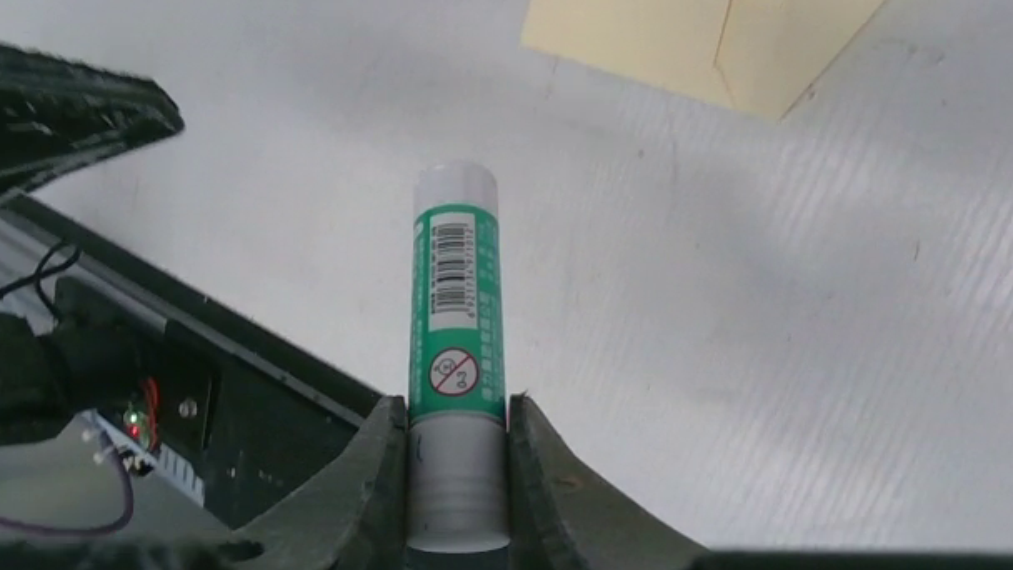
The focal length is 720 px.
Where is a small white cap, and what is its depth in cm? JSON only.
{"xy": [459, 504], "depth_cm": 12.5}
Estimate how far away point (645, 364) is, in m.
0.339
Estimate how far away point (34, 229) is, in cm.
61.2
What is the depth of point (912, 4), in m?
0.261
